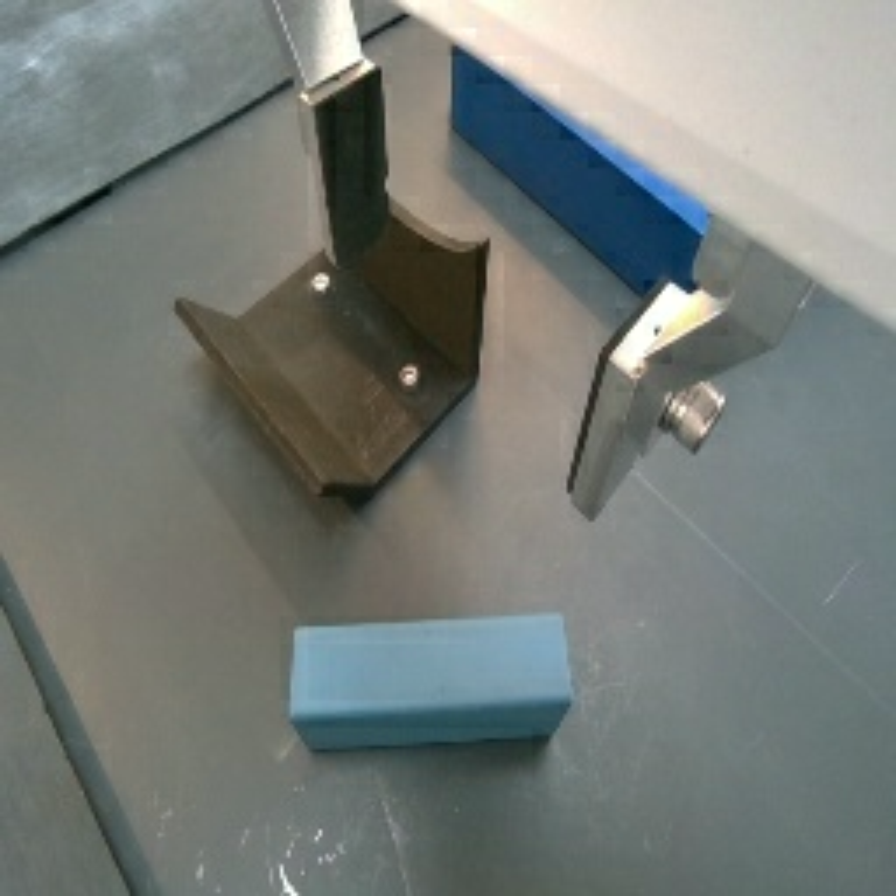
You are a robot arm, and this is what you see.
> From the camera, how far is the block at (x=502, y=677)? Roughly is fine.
roughly 8in
